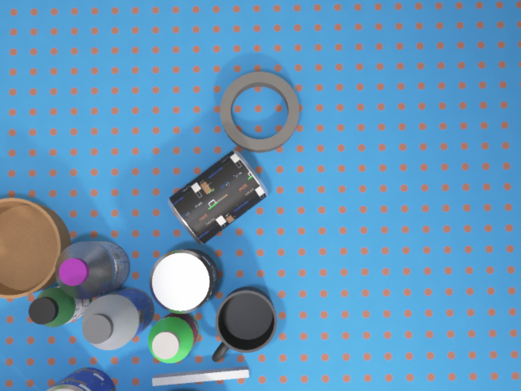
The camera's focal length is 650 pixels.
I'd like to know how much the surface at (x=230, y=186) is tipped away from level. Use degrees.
5°
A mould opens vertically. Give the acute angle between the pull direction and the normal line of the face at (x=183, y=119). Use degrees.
0°
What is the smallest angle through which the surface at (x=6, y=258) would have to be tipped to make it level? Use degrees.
0°
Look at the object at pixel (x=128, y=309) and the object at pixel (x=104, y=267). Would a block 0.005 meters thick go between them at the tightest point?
No
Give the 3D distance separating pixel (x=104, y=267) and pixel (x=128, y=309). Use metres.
0.059 meters
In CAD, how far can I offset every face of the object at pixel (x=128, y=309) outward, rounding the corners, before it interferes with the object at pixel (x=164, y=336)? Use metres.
0.012 meters
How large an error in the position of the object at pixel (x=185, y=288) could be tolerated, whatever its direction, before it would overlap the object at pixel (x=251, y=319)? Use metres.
0.016 meters
